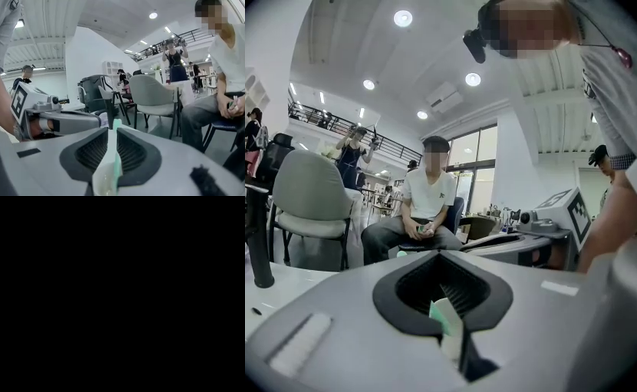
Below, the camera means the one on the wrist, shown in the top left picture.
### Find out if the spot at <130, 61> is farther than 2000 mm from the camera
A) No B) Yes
B

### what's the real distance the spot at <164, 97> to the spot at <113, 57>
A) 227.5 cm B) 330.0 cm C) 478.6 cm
B

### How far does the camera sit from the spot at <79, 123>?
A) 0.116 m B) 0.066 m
A

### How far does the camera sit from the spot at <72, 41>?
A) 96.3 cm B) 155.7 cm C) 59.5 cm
B

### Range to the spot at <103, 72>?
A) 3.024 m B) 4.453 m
A

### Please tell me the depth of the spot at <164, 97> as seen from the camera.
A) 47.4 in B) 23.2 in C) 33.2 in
B

